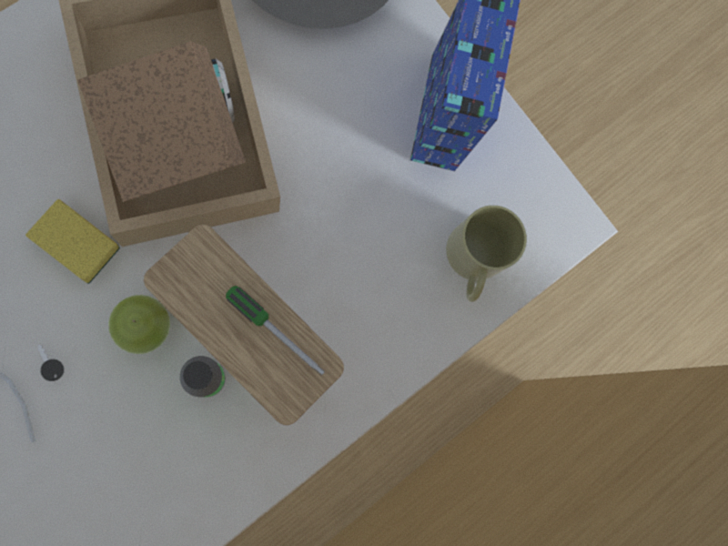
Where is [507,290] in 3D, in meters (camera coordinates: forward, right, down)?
(1.013, 0.188, 0.023)

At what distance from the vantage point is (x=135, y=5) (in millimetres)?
963

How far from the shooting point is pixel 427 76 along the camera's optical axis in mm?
1047

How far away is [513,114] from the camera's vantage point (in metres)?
1.054

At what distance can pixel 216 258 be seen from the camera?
779 mm

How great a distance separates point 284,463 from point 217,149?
1.267 feet

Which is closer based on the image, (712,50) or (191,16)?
(191,16)

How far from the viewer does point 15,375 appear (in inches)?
36.21

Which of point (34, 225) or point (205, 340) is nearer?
point (205, 340)

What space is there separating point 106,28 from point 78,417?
49.4 centimetres

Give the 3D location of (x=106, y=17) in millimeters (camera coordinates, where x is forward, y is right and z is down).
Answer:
(975, -325, -322)

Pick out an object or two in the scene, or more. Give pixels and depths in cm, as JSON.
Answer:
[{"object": "sponge", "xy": [73, 241], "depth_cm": 92.9}, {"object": "bottle", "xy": [202, 377], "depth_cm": 81.9}, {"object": "box", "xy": [465, 82], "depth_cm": 84.0}, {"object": "key", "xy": [50, 367], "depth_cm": 92.3}]

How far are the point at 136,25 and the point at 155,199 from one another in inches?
9.22

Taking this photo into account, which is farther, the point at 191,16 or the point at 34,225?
the point at 191,16

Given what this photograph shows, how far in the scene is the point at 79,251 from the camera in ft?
3.044

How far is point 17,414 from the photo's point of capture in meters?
0.913

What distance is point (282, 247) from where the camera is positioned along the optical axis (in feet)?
3.230

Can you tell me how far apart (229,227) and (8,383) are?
1.049 ft
